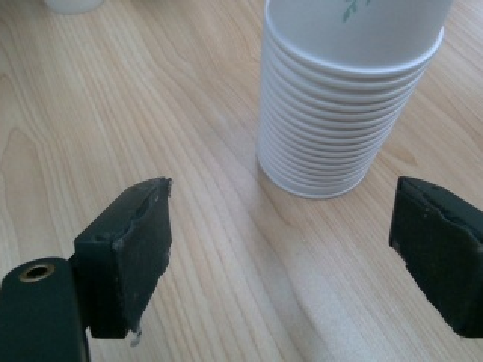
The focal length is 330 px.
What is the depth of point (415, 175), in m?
0.21
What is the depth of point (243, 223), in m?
0.19
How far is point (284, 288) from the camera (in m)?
0.17
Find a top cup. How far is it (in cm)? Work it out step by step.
Position in the image: (355, 35)
Opposite edges: (276, 36), (438, 36)
Size in the image = 438 - 276 = 162 px
Real size ≈ 5.7 cm
Distance from the camera = focal length · real size / size in the image = 330 · 5.7 / 162 = 11.6 cm
